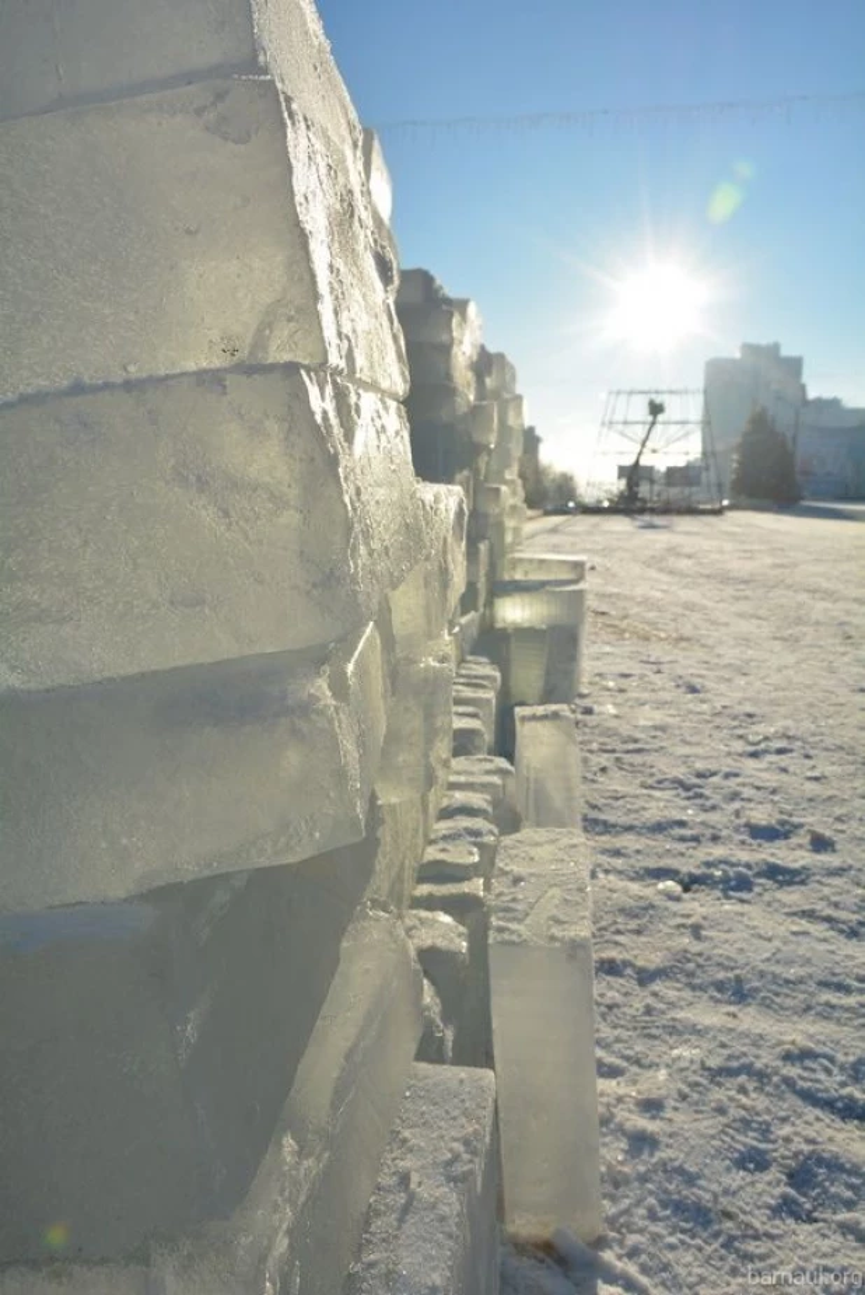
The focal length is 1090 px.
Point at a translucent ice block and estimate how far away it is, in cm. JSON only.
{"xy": [546, 1033], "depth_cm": 173.5}
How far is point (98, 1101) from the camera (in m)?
1.257
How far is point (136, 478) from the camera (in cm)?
129.5
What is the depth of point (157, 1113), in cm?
125.8
